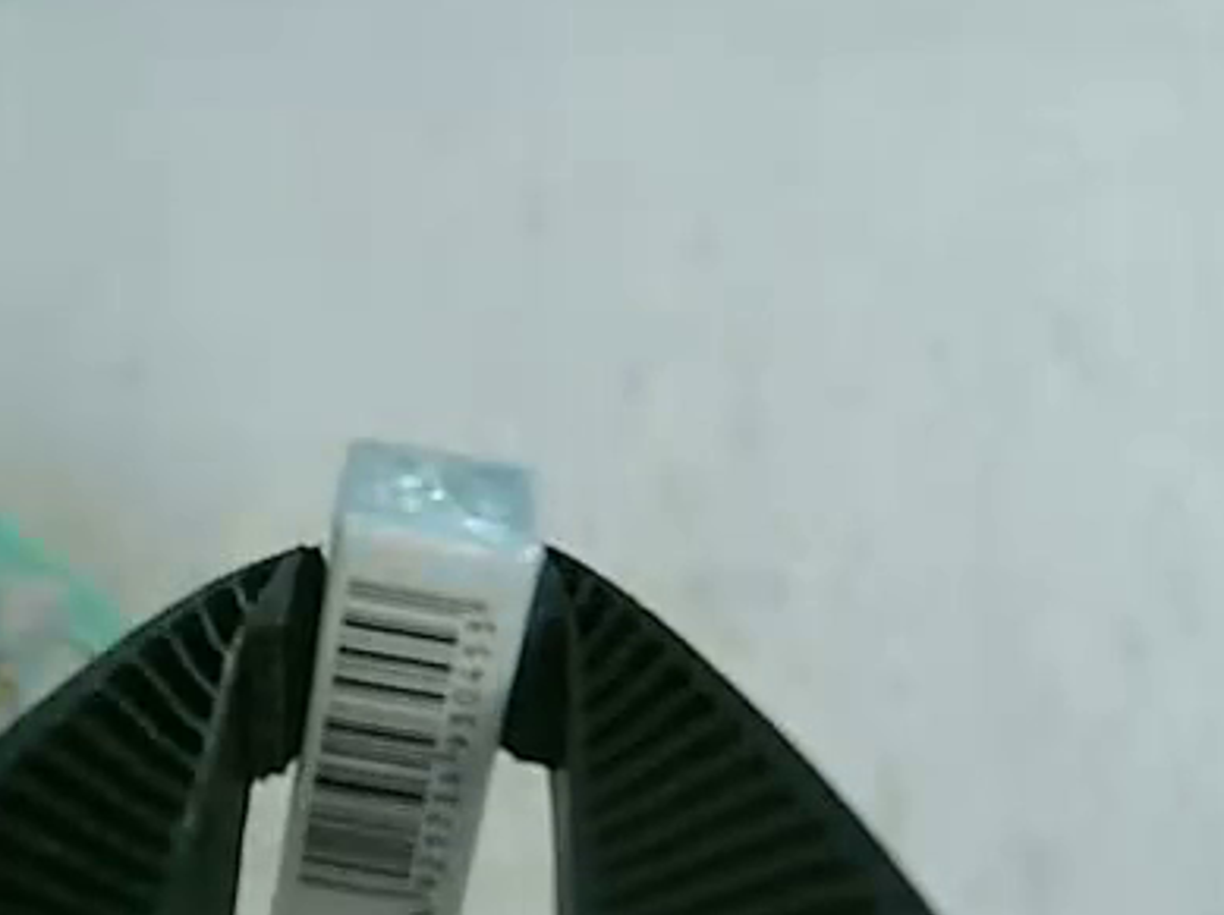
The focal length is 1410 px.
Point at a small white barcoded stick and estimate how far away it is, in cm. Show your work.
Position in the image: (376, 775)
Opposite edges: (301, 777), (484, 805)
Span in pixels = √((484 − 301)² + (805 − 777)²) = 185 px
Real span ≈ 1.7 cm
Distance = focal length × real span / span in pixels = 1410 × 1.7 / 185 = 13.0 cm
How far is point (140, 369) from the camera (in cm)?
37.6
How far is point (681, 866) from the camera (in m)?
0.09
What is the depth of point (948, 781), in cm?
30.8
